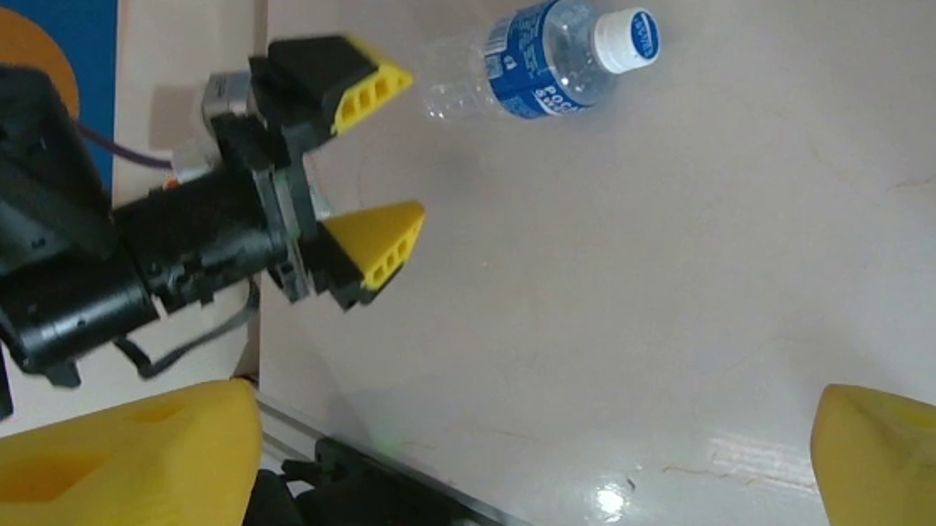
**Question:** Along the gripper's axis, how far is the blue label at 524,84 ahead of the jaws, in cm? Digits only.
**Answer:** 27.2

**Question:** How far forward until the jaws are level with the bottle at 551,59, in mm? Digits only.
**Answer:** 266

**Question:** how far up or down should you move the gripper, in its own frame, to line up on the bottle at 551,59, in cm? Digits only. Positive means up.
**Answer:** -2.5

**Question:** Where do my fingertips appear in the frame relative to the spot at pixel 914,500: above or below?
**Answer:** Above.

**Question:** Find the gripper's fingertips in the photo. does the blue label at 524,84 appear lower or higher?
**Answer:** Higher.

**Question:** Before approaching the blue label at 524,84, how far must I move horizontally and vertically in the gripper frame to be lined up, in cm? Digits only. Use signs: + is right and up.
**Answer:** -0.6, -4.1

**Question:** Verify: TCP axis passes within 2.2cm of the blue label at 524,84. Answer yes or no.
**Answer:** No.

